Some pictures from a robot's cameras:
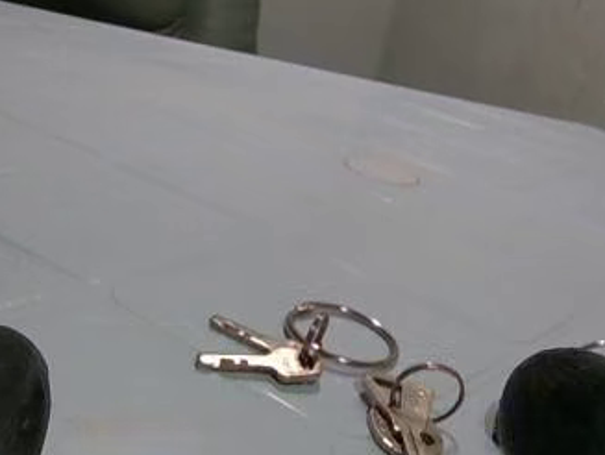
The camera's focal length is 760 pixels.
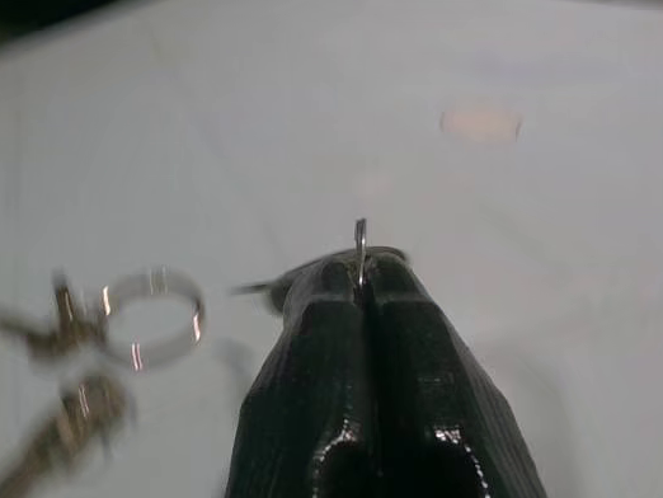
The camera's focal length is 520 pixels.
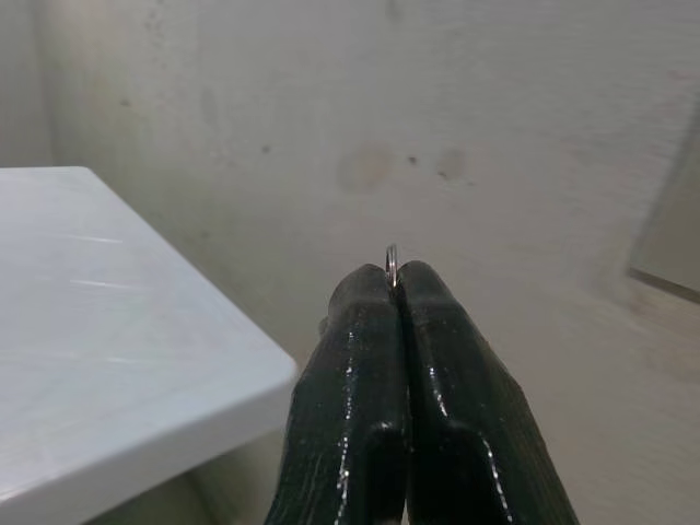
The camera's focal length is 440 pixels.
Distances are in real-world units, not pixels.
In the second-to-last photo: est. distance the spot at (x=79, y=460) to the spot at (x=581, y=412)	162 millimetres
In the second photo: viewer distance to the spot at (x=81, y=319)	197 millimetres
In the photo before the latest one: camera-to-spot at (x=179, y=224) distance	246 millimetres
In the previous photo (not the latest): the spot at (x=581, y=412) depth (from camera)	175 millimetres
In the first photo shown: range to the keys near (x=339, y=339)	267 millimetres
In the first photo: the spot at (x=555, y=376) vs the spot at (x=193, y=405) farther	The spot at (x=193, y=405)
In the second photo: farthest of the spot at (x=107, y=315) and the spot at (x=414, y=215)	The spot at (x=414, y=215)
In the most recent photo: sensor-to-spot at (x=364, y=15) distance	404 millimetres
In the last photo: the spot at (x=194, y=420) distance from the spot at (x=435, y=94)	303 millimetres
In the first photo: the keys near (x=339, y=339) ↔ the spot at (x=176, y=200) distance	129 millimetres
